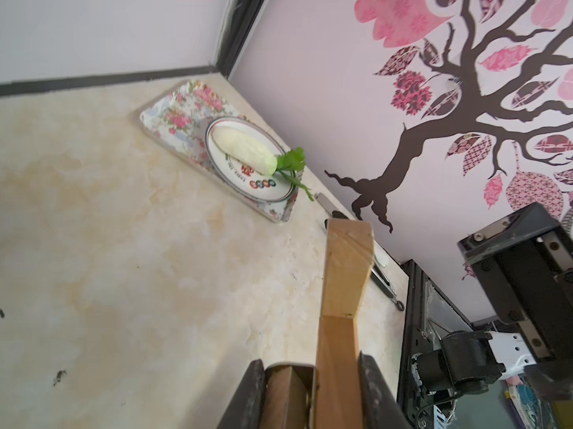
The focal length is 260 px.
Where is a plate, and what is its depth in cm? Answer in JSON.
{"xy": [272, 192], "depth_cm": 54.2}
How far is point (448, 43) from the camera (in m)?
0.543
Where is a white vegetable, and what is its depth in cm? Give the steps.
Pixel: (243, 149)
Edges: (214, 129), (276, 168)
Apparent size = √((276 - 214)² + (168 - 129)²) = 73 px
Physical size ≈ 13.3 cm
Depth = focal length × physical size / apparent size = 260 × 13.3 / 73 = 47.4 cm
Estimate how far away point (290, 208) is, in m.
0.548
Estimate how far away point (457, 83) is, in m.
0.568
